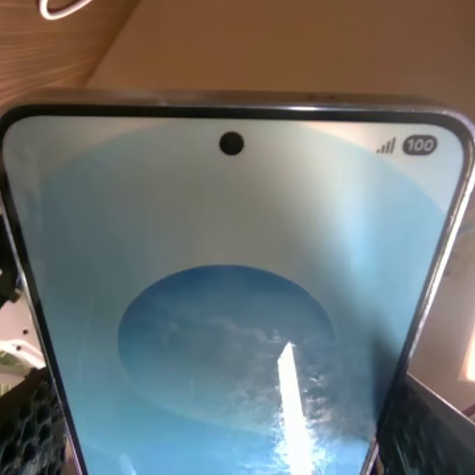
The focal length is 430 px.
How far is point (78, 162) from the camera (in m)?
0.061
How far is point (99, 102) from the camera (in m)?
0.058
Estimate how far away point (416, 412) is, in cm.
7.4
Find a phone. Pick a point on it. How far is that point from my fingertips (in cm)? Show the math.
Where the fingertips would meet: pixel (220, 390), depth ≈ 9.5 cm
Phone: pixel (233, 218), depth ≈ 6.5 cm
Ahead = object depth - fingertip depth = 6.5 - 9.5 = -3.0 cm
Right of the fingertips ≈ 0.2 cm
Down from the fingertips ≈ -3.7 cm
Straight-line distance = √(ahead² + right² + down²) = √((-3.0)² + 0.2² + (-3.7)²) = 4.8 cm
